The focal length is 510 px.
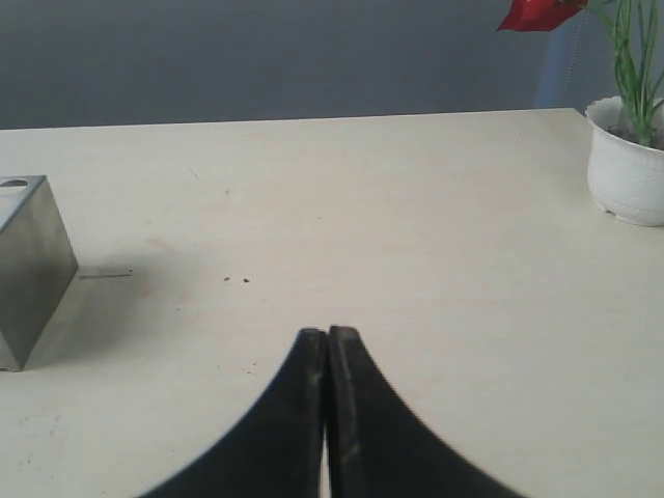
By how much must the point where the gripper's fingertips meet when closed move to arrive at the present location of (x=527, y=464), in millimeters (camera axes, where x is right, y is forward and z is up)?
(109, 163, -98)

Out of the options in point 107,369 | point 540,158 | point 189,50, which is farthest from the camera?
point 189,50

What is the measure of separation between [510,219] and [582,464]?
0.241 metres

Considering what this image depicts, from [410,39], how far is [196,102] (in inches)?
15.48

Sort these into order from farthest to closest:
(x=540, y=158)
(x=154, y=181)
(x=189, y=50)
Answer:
(x=189, y=50) > (x=540, y=158) > (x=154, y=181)

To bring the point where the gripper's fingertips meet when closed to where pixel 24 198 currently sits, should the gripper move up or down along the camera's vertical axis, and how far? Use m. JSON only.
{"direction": "up", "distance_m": 0.052}

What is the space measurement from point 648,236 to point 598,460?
9.80 inches

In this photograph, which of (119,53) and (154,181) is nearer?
(154,181)

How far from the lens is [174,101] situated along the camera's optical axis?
0.933 meters

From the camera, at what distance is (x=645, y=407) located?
313 millimetres

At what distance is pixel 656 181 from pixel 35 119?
3.242ft

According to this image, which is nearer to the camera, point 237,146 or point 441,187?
point 441,187

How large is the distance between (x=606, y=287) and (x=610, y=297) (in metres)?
0.011

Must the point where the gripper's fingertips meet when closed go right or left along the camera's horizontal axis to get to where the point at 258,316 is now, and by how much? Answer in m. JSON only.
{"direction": "left", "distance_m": 0.052}

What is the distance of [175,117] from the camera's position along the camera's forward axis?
0.951 m

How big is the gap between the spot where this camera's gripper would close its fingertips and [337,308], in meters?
0.264

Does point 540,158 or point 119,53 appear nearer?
point 540,158

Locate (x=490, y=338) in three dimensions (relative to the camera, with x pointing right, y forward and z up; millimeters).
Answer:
(111, 358, -78)

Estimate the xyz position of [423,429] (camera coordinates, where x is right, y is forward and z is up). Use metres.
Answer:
(0.014, 0.077, -0.030)

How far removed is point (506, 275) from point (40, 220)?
357mm

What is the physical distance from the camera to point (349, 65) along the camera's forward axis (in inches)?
35.07

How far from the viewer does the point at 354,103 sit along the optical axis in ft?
3.040

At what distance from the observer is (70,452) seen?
29.2 cm

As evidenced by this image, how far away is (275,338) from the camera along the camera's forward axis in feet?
1.179

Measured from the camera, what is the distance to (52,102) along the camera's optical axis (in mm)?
938

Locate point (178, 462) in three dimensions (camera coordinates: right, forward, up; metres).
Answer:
(-0.084, 0.287, -0.130)

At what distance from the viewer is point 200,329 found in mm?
367
